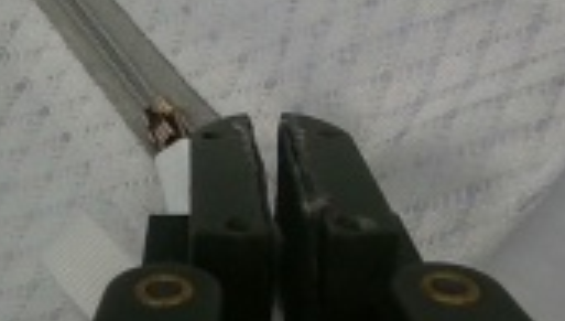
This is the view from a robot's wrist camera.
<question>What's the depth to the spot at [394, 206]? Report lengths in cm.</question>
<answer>10.3</answer>
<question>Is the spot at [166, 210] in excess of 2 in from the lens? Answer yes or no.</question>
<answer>yes</answer>
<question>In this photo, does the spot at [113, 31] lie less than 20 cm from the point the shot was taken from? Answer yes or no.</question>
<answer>yes</answer>
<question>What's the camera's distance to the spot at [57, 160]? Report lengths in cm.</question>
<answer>11.7</answer>
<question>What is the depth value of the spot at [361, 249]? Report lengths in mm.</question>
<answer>74</answer>
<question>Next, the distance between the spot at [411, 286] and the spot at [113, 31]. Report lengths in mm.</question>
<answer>79</answer>
